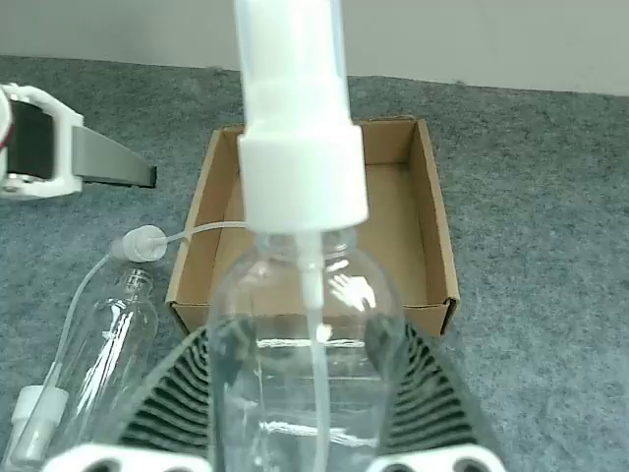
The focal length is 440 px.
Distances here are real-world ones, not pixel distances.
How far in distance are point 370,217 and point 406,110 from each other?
0.131 metres

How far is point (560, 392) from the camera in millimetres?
228

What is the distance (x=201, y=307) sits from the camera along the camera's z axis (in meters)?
0.232

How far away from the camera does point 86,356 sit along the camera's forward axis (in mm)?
262

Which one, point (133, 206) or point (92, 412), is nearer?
point (92, 412)

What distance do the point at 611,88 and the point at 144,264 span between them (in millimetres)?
405

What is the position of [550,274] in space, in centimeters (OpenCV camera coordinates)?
(13.9, 2.4, 27.4)

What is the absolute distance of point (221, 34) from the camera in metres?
0.434

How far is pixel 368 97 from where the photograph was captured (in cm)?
40.6

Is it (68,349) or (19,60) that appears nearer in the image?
(68,349)

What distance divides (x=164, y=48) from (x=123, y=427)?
0.463m

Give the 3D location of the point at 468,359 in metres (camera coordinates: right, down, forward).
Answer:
(0.078, 0.067, 0.243)

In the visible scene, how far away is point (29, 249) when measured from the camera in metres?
0.320

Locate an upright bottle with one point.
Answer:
(295,285)

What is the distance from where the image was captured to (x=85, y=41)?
1.567 ft

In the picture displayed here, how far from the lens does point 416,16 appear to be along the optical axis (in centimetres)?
37.8

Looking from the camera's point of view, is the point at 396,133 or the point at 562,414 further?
the point at 396,133

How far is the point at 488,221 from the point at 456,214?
2.2cm
